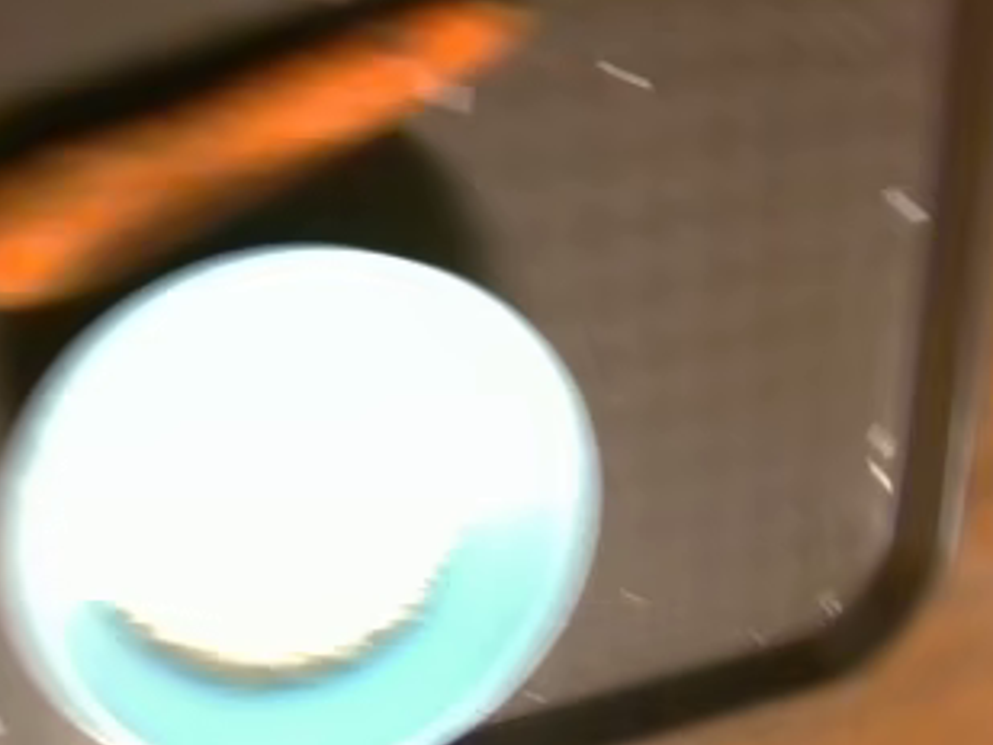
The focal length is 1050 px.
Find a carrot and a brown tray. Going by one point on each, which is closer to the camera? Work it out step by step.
Carrot: at (91, 203), depth ≈ 19.8 cm
Brown tray: at (698, 184), depth ≈ 26.5 cm
Comparison: 19.8 < 26.5
Closer to the camera: carrot
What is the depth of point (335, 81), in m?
0.21
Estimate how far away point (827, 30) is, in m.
0.26
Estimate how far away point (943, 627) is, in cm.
35.0
